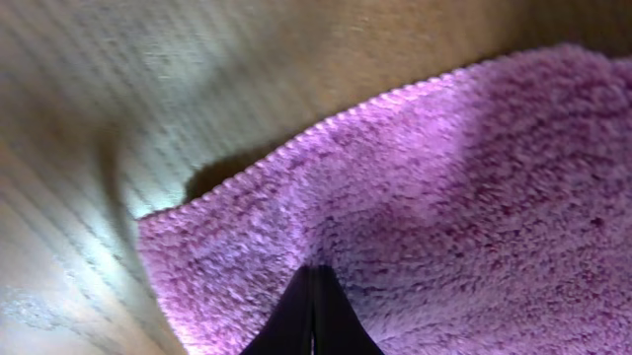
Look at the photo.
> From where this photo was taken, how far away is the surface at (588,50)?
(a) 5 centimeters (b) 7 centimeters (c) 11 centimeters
(b) 7 centimeters
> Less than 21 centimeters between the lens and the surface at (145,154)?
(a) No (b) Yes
(b) Yes
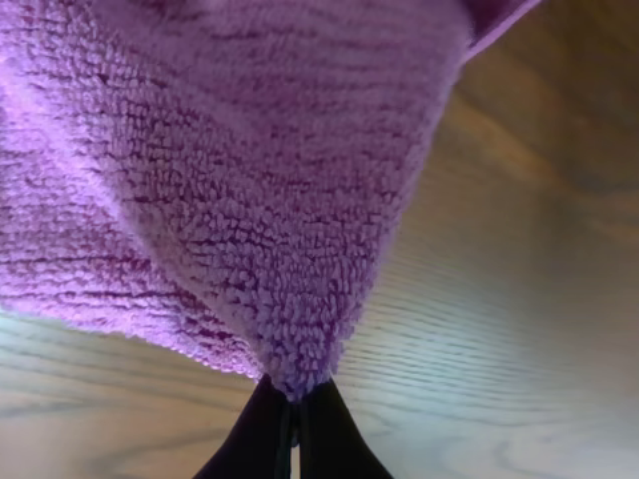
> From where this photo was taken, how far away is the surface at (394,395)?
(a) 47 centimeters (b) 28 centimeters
(b) 28 centimeters
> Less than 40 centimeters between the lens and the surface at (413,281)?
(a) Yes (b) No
(a) Yes
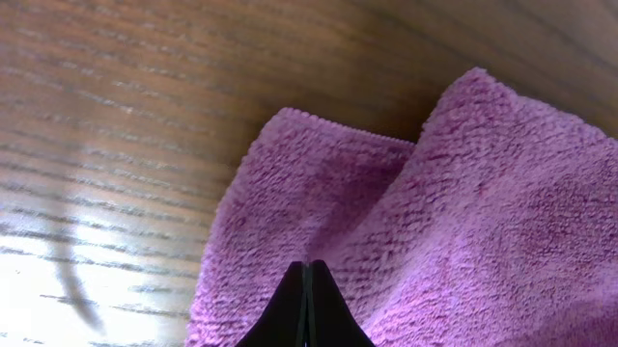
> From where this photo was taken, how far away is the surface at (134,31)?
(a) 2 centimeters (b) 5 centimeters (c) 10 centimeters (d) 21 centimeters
(c) 10 centimeters
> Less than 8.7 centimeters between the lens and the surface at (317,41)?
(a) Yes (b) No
(b) No
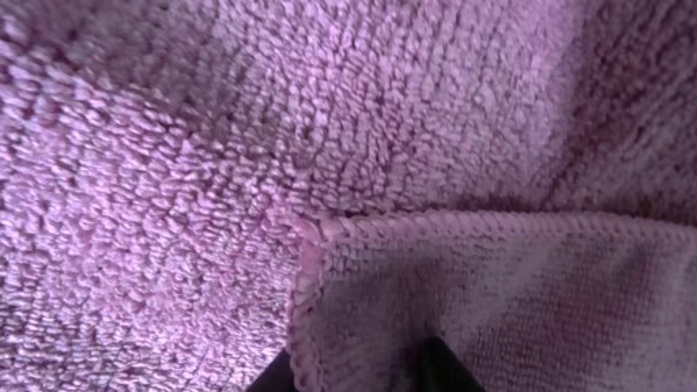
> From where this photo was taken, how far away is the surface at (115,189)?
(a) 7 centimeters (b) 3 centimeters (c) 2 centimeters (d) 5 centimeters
(a) 7 centimeters
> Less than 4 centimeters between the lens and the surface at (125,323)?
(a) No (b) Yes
(a) No
